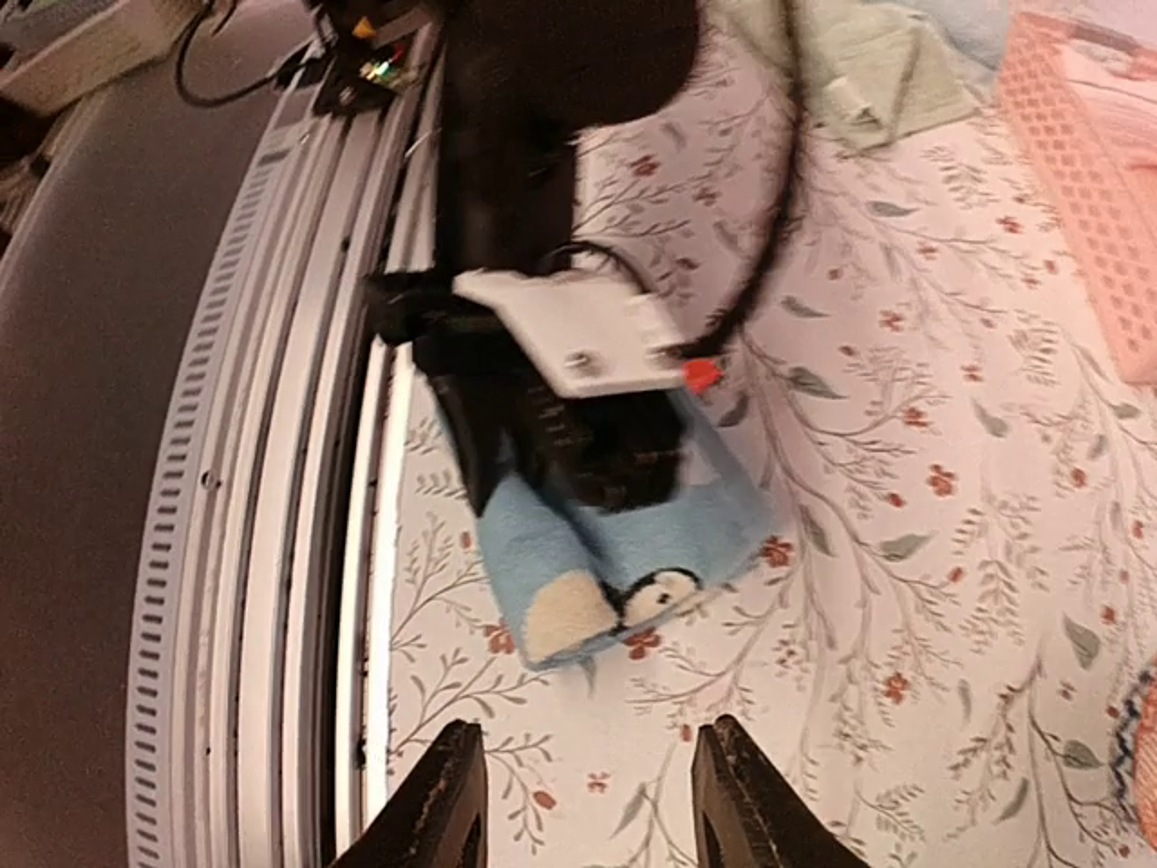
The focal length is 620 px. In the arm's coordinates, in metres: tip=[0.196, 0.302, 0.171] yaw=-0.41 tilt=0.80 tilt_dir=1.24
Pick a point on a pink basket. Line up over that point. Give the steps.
Pink basket: at (1087, 185)
Going straight down, the gripper lands at: (620, 686)
Offset right in the image ≈ 0.316 m
Offset up in the image ≈ 0.255 m
Image right, in the arm's axes = (cos(yaw), sin(yaw)) = (cos(-0.41), sin(-0.41)) = (0.917, -0.399)
Image up, in the arm's axes = (-sin(yaw), cos(yaw)) = (0.399, 0.917)
Move = offset right · image right + offset up · image up = 0.316 · (0.917, -0.399) + 0.255 · (0.399, 0.917) = (0.392, 0.108) m
Target = tip + move = (0.196, 0.302) + (0.392, 0.108) = (0.588, 0.410) m
Length of the move = √(0.392² + 0.108²) = 0.407 m
Lined up before the move (within 0.02 m)? 0.407 ≥ 0.02, so no
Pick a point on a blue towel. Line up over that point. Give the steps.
Blue towel: at (584, 577)
Going straight down, the gripper lands at: (620, 686)
Offset right in the image ≈ -0.012 m
Offset up in the image ≈ 0.045 m
Image right, in the arm's axes = (cos(yaw), sin(yaw)) = (cos(-0.41), sin(-0.41)) = (0.917, -0.399)
Image up, in the arm's axes = (-sin(yaw), cos(yaw)) = (0.399, 0.917)
Move = offset right · image right + offset up · image up = -0.012 · (0.917, -0.399) + 0.045 · (0.399, 0.917) = (0.007, 0.046) m
Target = tip + move = (0.196, 0.302) + (0.007, 0.046) = (0.203, 0.348) m
Length of the move = √(0.007² + 0.046²) = 0.047 m
Lined up before the move (within 0.02 m)? 0.047 ≥ 0.02, so no
